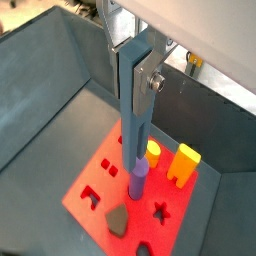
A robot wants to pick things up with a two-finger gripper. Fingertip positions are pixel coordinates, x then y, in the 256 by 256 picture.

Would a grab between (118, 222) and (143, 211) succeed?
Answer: No

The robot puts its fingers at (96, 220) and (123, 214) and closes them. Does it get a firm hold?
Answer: No

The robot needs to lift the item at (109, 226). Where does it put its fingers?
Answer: [[101, 227], [132, 222]]

